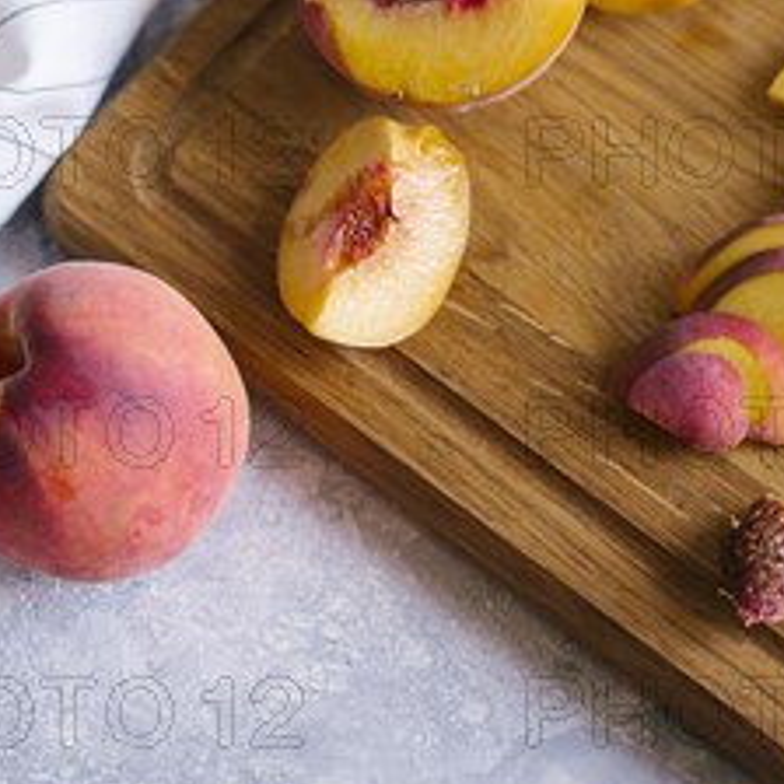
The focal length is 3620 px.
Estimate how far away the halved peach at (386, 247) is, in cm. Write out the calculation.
Opposite edges: (373, 117), (373, 351)
Real span ≈ 5.5 cm
Apparent span = 351 - 117 = 234 px
Distance from the camera = focal length * real span / apparent span = 3620 * 5.5 / 234 = 85.1 cm
